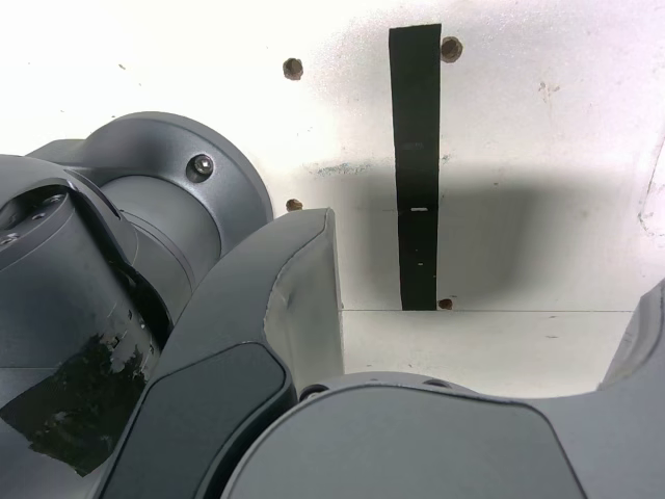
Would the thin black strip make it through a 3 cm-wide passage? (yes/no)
Yes.

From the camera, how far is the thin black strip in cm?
16.0 cm.

